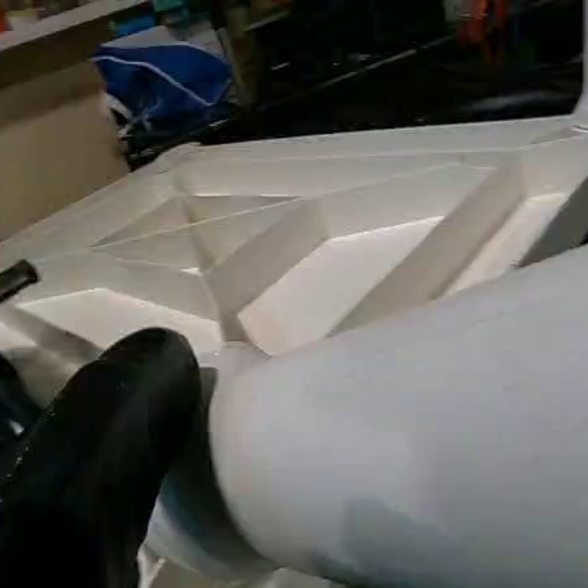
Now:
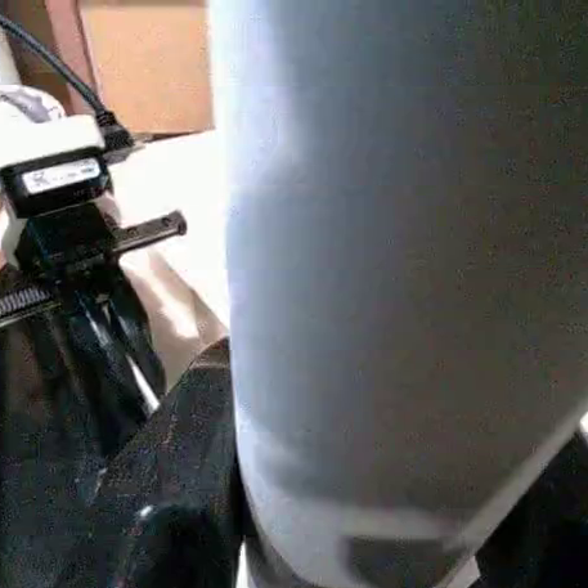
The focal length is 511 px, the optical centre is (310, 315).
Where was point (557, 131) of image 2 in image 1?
out of view
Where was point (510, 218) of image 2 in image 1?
out of view
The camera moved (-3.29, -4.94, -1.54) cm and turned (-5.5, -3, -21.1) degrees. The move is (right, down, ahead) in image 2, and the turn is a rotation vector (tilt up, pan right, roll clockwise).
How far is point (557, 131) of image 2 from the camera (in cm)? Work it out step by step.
In image 1: out of view, so can't triangulate
Depth ≈ 3.7 cm
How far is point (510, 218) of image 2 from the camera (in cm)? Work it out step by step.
In image 1: out of view, so can't triangulate
Depth ≈ 4.2 cm
